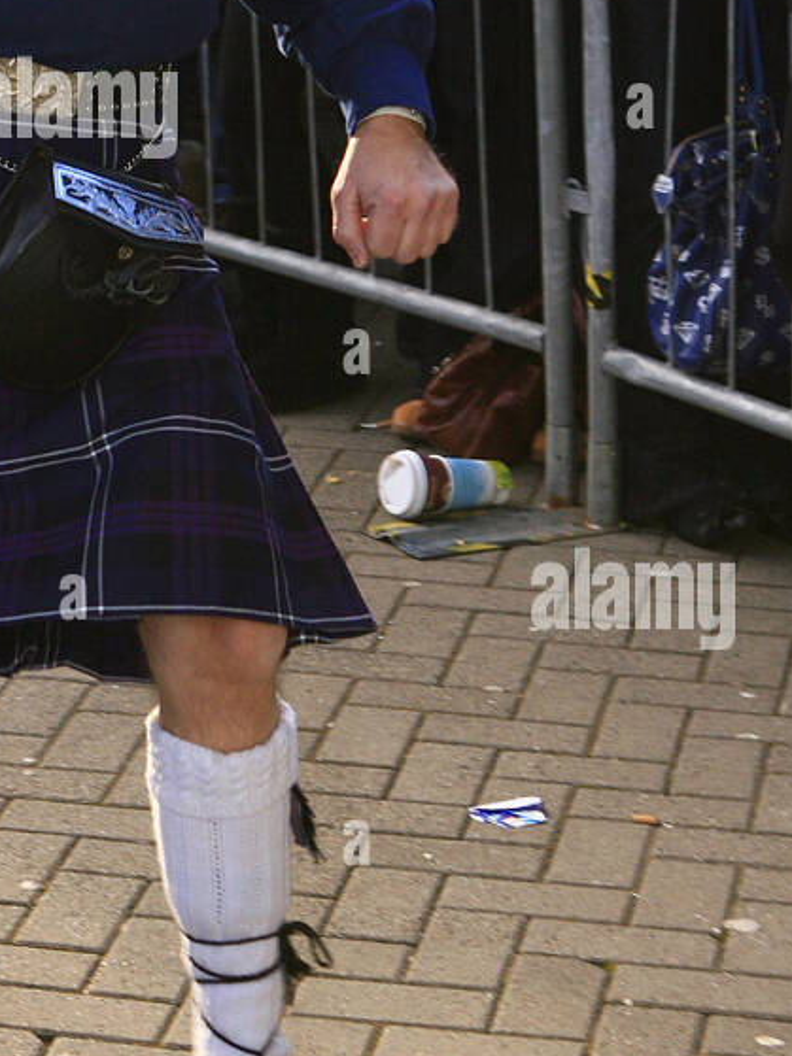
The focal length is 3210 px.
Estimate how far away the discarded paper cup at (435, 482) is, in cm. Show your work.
Edge pixels: (376, 486), (512, 486)
Real span ≈ 23.2 cm
Span in the image = 512 - 376 = 136 px
Distance from the camera = focal length · real span / span in the image = 3210 · 23.2 / 136 = 547.6 cm
